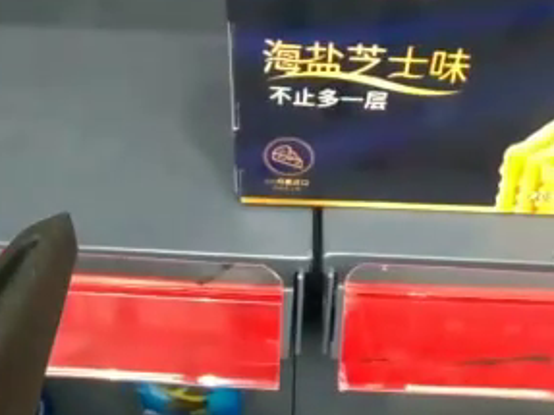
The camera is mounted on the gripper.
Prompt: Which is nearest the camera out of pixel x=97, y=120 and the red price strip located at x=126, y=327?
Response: the red price strip located at x=126, y=327

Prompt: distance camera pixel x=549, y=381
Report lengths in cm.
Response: roughly 21.3 centimeters

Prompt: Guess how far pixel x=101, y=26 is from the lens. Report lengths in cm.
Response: roughly 30.8 centimeters

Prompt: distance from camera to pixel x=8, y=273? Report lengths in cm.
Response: roughly 9.9 centimeters

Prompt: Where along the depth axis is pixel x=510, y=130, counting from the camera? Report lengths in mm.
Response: roughly 199 millimeters

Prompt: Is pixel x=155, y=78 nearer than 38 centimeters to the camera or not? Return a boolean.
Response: true

